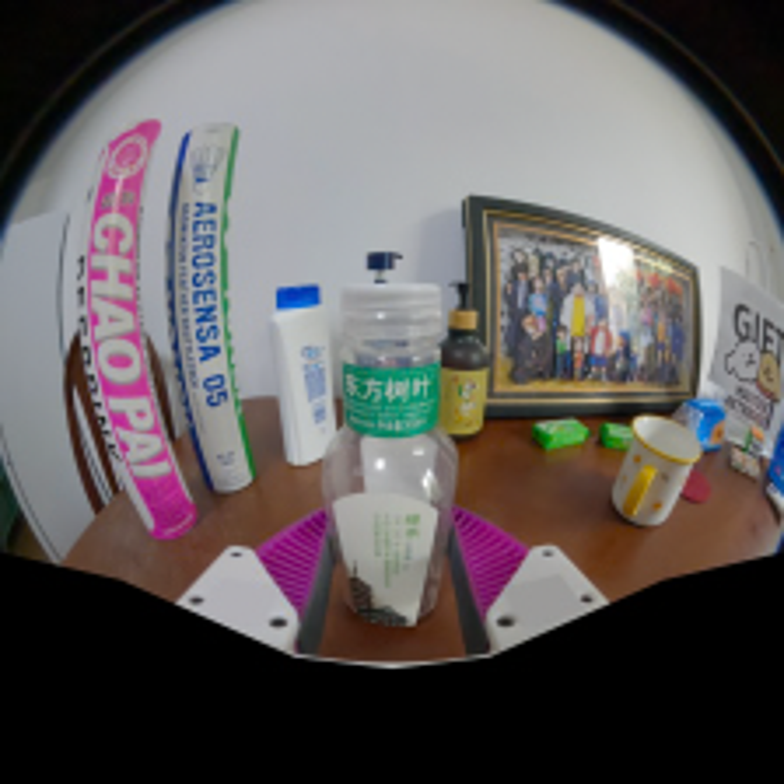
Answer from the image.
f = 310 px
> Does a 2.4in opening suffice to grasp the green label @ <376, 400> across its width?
Yes
